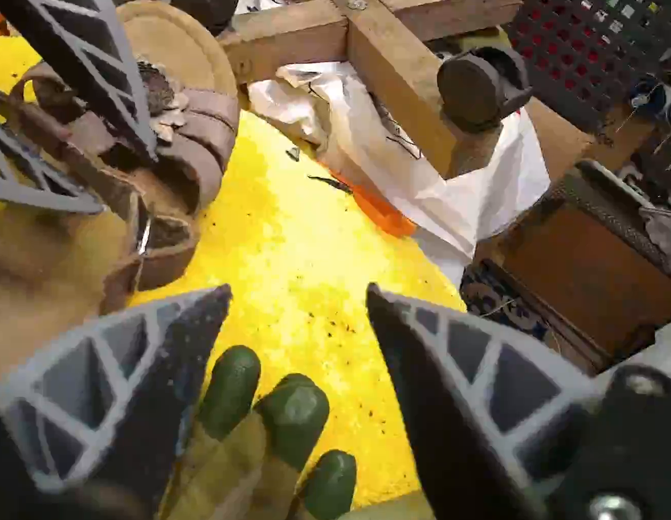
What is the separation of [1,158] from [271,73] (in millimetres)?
284

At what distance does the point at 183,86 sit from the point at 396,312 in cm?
16.0

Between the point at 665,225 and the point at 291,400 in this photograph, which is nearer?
the point at 291,400

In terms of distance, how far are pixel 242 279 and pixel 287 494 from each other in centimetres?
10.2

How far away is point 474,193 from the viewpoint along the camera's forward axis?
43.6 centimetres

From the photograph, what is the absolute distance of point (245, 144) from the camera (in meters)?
0.31

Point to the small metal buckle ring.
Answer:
[146, 228]

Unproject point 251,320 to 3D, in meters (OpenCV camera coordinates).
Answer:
(-0.037, 0.027, 0.224)

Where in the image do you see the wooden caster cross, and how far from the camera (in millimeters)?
[364, 16], 365 millimeters

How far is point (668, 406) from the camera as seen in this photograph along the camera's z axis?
0.194 feet

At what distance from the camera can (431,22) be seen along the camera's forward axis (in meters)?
0.40

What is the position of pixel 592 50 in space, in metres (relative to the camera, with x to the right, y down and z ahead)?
(0.340, -0.263, 0.603)

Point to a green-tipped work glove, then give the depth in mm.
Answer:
(286, 412), 164 mm

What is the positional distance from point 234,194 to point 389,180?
0.17 m

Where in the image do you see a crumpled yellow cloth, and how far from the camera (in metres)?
[323, 263], 0.281 metres

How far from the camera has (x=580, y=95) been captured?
63.6 centimetres

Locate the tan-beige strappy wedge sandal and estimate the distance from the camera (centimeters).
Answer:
[178, 59], 21.3 centimeters

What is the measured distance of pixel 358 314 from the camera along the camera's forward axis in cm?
26.8

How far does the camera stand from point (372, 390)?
0.24m

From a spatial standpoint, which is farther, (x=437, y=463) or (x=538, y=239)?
(x=538, y=239)

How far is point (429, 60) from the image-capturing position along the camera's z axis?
33.6cm

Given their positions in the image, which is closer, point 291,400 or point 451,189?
point 291,400
